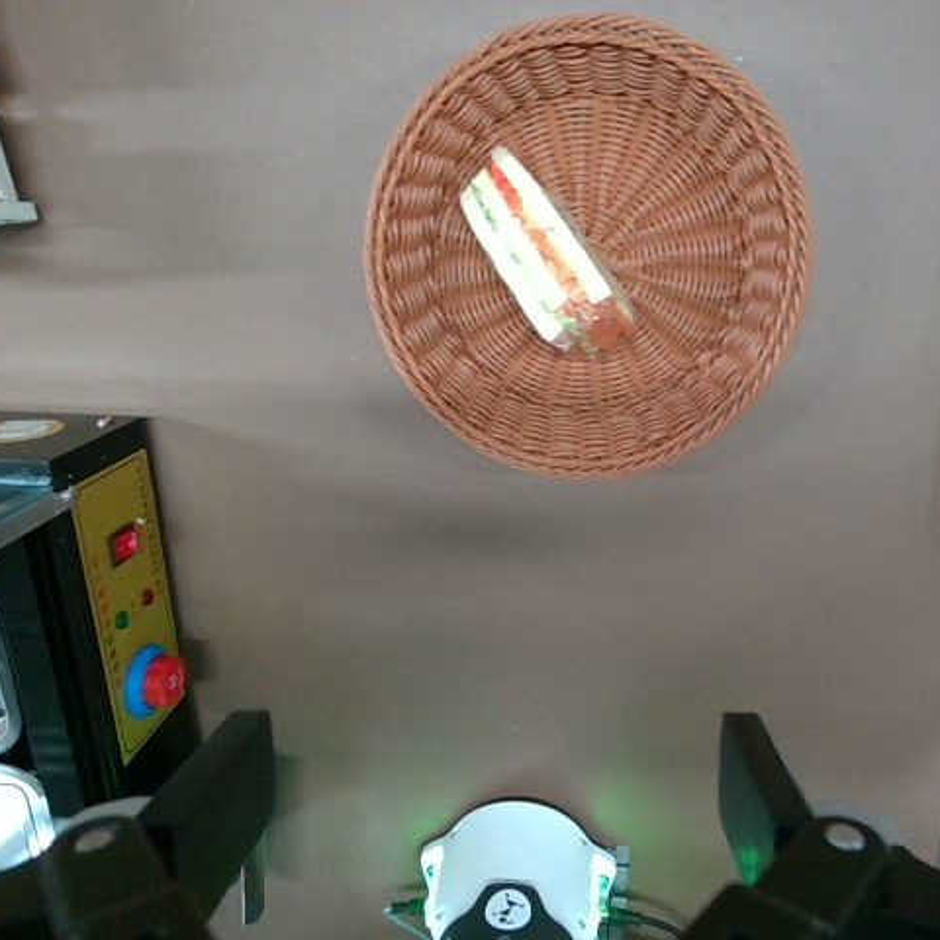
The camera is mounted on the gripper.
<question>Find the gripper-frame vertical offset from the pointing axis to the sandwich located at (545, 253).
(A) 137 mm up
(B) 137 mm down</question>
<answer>(A) 137 mm up</answer>
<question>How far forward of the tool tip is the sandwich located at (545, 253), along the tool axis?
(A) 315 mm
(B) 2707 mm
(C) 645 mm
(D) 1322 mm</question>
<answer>(A) 315 mm</answer>
